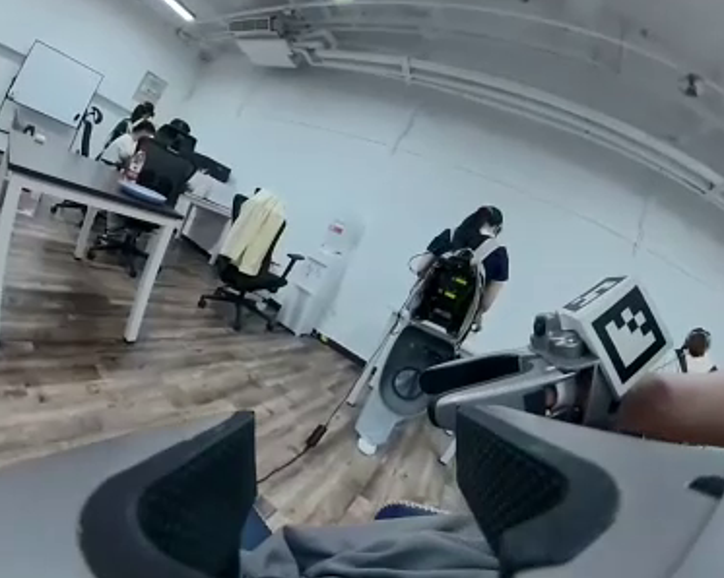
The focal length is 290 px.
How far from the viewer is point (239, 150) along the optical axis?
3.557 meters

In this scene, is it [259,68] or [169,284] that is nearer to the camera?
[169,284]

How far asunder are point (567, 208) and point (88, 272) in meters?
3.878

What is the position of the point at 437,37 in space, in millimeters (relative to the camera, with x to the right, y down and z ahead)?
(835, -2689, 2473)

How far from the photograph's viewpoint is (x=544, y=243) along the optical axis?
2287 millimetres

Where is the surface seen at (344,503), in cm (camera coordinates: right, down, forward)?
(-7.0, 91.6, 110.2)

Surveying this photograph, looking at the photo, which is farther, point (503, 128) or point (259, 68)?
point (259, 68)

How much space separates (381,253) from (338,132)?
1540 mm

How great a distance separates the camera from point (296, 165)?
3206 mm

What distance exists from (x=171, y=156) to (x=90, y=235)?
1295mm

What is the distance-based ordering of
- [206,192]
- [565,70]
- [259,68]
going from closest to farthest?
[565,70] → [206,192] → [259,68]

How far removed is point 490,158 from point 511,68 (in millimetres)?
972

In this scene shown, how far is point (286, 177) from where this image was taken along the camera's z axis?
10.607 ft

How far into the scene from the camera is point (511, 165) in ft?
7.980

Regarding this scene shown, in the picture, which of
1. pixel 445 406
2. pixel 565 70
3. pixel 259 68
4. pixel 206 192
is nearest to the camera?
pixel 445 406

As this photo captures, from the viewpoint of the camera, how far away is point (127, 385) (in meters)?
1.065

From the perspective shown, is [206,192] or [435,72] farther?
[206,192]

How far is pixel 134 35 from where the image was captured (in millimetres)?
2781

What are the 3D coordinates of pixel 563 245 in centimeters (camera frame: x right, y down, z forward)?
(174.2, -35.7, 222.9)

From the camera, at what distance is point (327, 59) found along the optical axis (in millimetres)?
2689

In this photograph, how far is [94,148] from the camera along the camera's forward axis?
3.241m

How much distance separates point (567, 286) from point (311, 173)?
2.807 m

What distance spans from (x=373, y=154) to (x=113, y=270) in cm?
265.9
